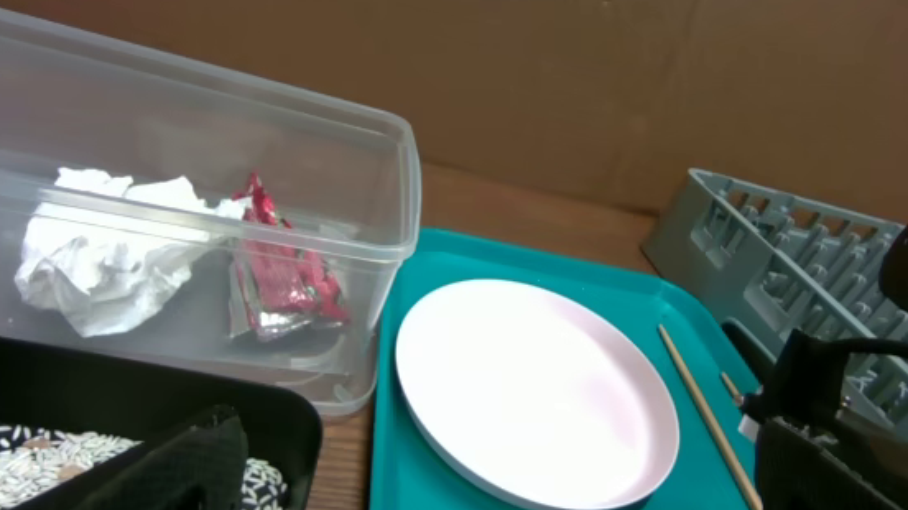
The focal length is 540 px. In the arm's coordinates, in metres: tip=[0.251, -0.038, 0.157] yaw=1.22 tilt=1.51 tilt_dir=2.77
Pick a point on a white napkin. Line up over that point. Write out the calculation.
White napkin: at (104, 268)
Going straight down, the gripper lands: below the image
Error right in the image ~ -0.155 m
Error up in the image ~ 0.141 m
Image right, in the arm's axes = (cos(yaw), sin(yaw)) = (cos(1.22), sin(1.22)) = (0.344, 0.939)
Image up, in the arm's axes = (-sin(yaw), cos(yaw)) = (-0.939, 0.344)
Move = error right * image right + error up * image up = -0.155 * (0.344, 0.939) + 0.141 * (-0.939, 0.344) = (-0.186, -0.097) m
Goal = tip + move = (0.251, -0.038) + (-0.186, -0.097) = (0.065, -0.135) m
Length of the move = sqrt((-0.186)**2 + (-0.097)**2) = 0.210 m
Already lined up (within 0.02 m)? 0.210 >= 0.02, so no
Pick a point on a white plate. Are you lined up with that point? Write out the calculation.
White plate: at (537, 392)
Going straight down, the gripper lands: below the image
Error right in the image ~ 0.081 m
Error up in the image ~ 0.191 m
Image right, in the arm's axes = (cos(yaw), sin(yaw)) = (cos(1.22), sin(1.22)) = (0.344, 0.939)
Image up, in the arm's axes = (-sin(yaw), cos(yaw)) = (-0.939, 0.344)
Move = error right * image right + error up * image up = 0.081 * (0.344, 0.939) + 0.191 * (-0.939, 0.344) = (-0.151, 0.142) m
Goal = tip + move = (0.251, -0.038) + (-0.151, 0.142) = (0.100, 0.104) m
Length of the move = sqrt((-0.151)**2 + 0.142**2) = 0.207 m
Lined up (within 0.02 m)? 0.207 >= 0.02, so no
